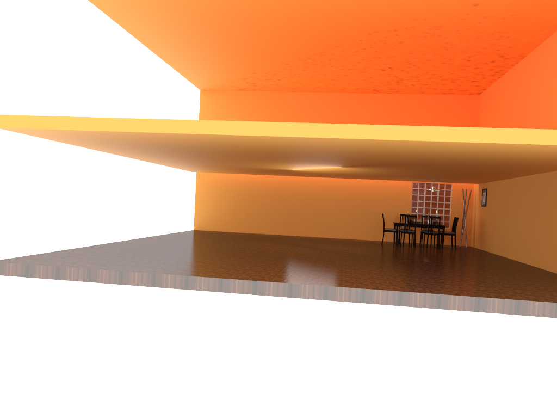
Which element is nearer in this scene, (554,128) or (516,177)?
(554,128)

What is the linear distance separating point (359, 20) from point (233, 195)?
279 inches

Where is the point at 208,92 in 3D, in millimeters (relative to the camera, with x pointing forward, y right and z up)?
(14423, -2106, 3472)

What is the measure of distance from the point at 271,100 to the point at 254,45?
161 inches

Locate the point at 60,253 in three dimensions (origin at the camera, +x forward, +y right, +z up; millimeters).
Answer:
(7379, -3333, -678)

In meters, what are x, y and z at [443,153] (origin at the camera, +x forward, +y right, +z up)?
(6.49, 2.22, 0.75)

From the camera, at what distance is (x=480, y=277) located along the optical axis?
6.98 metres

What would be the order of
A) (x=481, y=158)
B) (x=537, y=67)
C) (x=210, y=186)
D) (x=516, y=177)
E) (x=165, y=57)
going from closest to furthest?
(x=481, y=158), (x=537, y=67), (x=516, y=177), (x=165, y=57), (x=210, y=186)

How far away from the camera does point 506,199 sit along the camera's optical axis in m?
10.7

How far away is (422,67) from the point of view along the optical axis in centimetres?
1100

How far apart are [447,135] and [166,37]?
21.9ft

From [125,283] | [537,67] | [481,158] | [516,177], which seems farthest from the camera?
[516,177]

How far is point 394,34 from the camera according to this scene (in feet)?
29.5

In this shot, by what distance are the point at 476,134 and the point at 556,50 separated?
453 cm

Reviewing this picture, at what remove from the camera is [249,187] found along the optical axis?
14265mm

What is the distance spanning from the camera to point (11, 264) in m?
6.14

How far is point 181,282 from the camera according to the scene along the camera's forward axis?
19.1 ft

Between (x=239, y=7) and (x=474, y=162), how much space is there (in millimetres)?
4605

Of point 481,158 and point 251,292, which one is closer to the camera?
point 251,292

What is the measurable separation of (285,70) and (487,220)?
622 cm

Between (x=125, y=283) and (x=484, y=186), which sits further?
(x=484, y=186)

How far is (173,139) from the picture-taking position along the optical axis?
648 centimetres

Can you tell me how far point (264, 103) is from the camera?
14.2 metres
